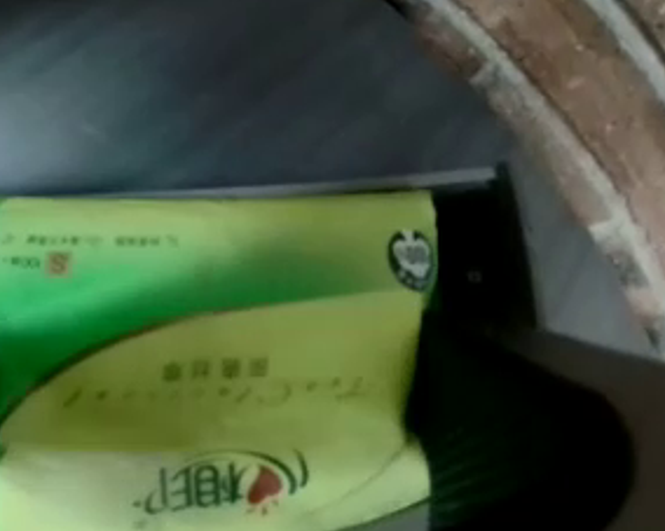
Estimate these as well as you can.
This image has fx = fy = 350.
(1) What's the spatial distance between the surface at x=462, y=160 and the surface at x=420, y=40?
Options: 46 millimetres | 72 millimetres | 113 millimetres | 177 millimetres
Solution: 72 millimetres
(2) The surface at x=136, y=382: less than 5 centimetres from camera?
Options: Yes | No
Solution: No
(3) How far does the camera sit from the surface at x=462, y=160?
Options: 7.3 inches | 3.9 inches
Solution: 7.3 inches
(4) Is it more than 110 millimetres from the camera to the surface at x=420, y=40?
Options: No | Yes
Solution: Yes
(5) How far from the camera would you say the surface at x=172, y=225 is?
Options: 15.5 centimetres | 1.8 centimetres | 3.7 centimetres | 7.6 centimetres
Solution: 7.6 centimetres
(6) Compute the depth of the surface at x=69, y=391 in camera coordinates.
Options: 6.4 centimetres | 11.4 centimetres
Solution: 6.4 centimetres
